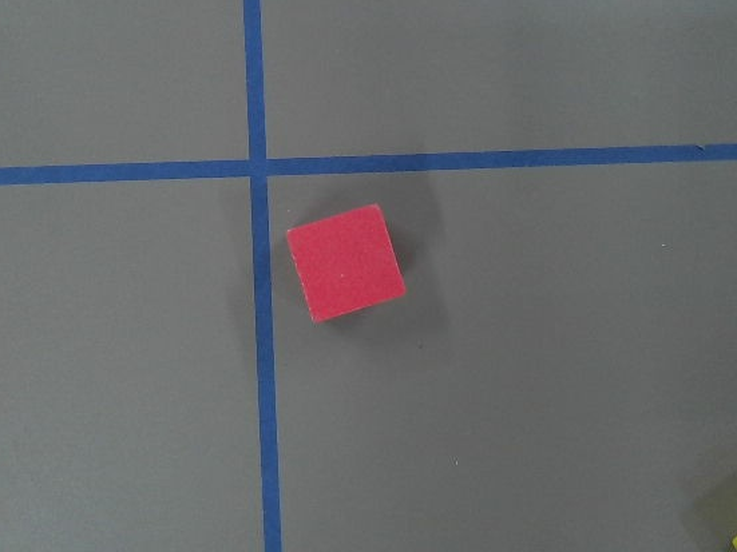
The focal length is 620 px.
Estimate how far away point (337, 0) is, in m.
0.36
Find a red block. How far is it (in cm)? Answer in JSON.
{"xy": [347, 265], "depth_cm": 31.0}
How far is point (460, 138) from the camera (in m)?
0.36
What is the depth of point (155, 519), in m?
0.36
